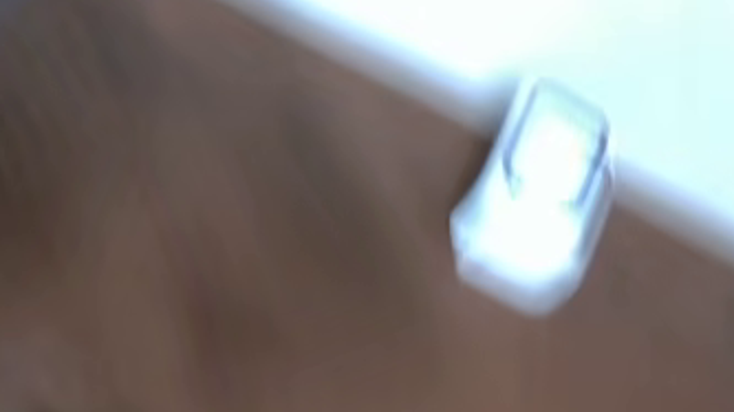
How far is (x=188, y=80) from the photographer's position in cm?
54.7

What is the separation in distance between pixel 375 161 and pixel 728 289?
14.54 inches

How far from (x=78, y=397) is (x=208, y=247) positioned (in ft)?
0.41

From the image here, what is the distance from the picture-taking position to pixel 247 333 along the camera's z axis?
470 mm

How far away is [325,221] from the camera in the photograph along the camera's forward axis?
532mm

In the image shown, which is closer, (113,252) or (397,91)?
(113,252)

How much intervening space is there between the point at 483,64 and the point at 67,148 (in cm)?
32.3

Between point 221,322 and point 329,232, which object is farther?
point 329,232

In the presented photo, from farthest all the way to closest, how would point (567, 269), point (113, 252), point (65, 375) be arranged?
point (567, 269) → point (113, 252) → point (65, 375)

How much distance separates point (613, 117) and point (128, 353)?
423mm

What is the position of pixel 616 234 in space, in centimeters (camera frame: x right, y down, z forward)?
(22.8, 2.6, 63.6)

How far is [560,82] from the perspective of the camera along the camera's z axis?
0.59 meters

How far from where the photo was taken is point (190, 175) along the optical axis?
51.1 cm

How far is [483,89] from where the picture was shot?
62.0 centimetres

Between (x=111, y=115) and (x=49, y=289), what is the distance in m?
0.13

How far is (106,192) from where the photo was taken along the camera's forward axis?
0.48 m

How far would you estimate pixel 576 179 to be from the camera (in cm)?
53.8

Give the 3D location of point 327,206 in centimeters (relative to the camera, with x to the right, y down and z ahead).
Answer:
(-2.8, 0.1, 53.9)

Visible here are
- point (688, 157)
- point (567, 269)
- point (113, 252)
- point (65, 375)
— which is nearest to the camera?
point (65, 375)

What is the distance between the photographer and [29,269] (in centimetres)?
44.2

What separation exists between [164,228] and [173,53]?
144mm

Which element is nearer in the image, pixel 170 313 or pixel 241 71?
pixel 170 313

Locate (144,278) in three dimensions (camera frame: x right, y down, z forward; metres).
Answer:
(-0.139, 0.047, 0.464)
